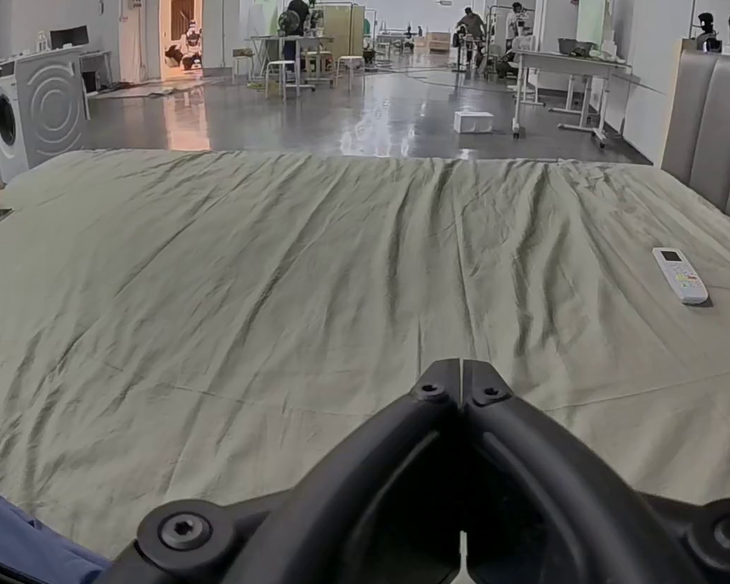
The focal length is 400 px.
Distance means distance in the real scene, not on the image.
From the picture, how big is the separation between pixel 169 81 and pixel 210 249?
24.281 ft

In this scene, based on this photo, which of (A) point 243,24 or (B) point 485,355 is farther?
(A) point 243,24

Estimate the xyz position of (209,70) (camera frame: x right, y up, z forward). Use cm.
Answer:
(-304.1, 373.6, 631.7)

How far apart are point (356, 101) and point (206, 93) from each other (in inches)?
97.84

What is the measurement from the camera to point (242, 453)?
336 mm

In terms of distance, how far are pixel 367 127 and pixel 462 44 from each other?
12.250ft

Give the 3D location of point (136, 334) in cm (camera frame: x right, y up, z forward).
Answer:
(-27.8, -6.4, 45.3)

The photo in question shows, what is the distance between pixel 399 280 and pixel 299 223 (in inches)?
9.26

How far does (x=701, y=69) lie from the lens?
1.979 ft

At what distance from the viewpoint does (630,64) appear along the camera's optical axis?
2480mm

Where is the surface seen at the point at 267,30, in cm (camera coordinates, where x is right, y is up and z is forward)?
(-206.2, 461.2, 630.0)

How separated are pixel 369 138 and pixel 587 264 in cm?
286.0

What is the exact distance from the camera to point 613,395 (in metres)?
0.345

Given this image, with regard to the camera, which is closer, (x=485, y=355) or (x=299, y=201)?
(x=485, y=355)

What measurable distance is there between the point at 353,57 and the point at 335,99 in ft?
5.410

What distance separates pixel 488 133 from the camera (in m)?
3.101

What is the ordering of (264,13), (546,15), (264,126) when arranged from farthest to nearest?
(264,13)
(546,15)
(264,126)

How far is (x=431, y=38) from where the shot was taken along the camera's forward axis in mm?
5702

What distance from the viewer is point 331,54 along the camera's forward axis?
560.1 centimetres

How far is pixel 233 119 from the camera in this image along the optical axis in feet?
12.643

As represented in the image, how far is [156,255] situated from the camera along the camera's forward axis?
601 millimetres

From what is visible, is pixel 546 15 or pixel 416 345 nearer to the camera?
pixel 416 345

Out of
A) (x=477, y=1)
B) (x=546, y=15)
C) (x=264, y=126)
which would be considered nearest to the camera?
(x=264, y=126)
